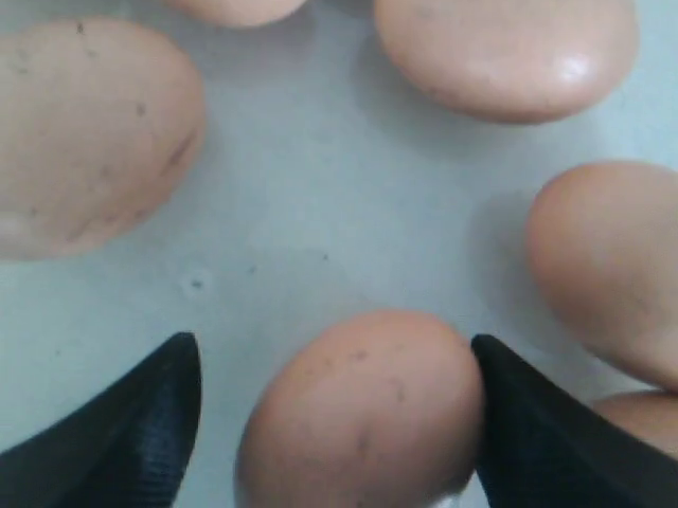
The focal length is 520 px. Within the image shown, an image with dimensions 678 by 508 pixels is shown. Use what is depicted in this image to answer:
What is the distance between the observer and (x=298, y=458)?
3.40 inches

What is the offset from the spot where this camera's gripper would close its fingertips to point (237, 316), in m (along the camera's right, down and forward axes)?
(-0.025, -0.011, 0.012)

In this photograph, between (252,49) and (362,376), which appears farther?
(252,49)

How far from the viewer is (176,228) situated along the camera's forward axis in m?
0.133

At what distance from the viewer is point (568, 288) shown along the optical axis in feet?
0.338

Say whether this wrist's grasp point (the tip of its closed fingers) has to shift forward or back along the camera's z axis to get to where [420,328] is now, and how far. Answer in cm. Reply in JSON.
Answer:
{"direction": "back", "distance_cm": 2.3}

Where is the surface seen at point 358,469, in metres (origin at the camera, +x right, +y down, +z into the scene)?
(0.003, 0.038, 0.085)

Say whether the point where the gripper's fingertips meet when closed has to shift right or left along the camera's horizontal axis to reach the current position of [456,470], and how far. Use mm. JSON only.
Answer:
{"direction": "right", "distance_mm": 21}

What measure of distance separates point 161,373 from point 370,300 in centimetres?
5.7

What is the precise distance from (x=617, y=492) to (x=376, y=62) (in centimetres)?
11.0

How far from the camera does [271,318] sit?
0.436ft

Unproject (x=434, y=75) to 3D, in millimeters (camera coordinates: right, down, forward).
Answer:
(19, -31, 103)

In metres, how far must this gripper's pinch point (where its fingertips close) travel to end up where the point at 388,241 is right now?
0.036

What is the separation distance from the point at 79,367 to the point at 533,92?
4.74 inches

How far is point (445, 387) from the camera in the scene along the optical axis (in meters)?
0.091

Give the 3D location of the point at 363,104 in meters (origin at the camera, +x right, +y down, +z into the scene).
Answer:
(0.007, -0.034, 0.138)

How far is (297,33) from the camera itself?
0.454ft

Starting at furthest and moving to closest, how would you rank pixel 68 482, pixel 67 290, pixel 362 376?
pixel 67 290 > pixel 362 376 > pixel 68 482

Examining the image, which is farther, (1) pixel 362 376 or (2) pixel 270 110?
(2) pixel 270 110

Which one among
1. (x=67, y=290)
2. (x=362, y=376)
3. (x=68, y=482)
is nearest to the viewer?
(x=68, y=482)

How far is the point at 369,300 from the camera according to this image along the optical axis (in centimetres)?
13.5

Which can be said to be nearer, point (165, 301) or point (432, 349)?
point (432, 349)

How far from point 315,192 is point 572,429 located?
0.264ft

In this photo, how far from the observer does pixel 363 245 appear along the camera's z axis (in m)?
0.136

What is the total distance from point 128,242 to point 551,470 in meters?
0.105

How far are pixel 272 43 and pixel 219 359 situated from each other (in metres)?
0.083

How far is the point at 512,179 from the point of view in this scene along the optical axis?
0.459ft
